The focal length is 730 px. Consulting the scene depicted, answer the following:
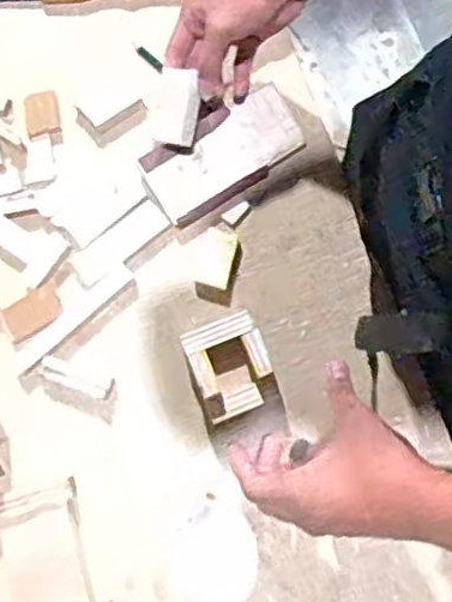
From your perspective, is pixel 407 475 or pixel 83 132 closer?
pixel 407 475

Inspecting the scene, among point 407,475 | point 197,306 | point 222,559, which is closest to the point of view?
point 407,475

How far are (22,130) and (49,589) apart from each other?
0.391 metres

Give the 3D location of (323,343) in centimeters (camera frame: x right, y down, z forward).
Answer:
(8.7, 3.4, 66.7)

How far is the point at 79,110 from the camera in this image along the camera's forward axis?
0.681 meters

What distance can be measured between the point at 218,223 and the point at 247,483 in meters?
0.231

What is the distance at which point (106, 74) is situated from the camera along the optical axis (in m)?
0.691

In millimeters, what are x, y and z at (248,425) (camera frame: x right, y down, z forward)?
(20, 101, 652)

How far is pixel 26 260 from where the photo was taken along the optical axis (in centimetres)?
66.1

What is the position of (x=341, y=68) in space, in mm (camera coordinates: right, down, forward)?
(249, -499, 1496)

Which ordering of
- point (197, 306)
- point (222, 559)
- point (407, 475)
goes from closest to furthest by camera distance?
1. point (407, 475)
2. point (222, 559)
3. point (197, 306)

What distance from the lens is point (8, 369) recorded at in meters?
0.658

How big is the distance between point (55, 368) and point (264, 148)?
0.888 feet

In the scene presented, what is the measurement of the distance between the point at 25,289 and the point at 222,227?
184 millimetres

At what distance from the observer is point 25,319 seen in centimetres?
65.6

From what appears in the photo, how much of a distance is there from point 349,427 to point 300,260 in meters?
0.186

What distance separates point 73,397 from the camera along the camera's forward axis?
2.139 ft

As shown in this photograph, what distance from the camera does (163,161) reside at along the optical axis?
0.660 metres

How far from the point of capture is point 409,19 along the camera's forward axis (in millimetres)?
1459

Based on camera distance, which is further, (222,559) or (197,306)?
(197,306)

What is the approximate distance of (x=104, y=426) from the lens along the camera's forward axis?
2.144 feet

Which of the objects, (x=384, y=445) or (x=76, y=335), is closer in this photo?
(x=384, y=445)

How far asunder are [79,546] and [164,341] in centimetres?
17.2
